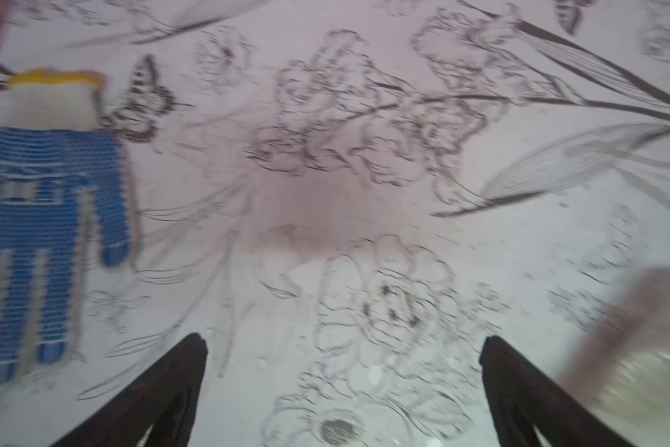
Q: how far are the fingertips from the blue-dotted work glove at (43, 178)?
About 26.9 centimeters straight-line.
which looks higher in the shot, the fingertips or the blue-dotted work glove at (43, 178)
In the shot, the blue-dotted work glove at (43, 178) appears higher than the fingertips.
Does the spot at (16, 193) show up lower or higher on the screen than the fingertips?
The spot at (16, 193) is higher in the 2D image.
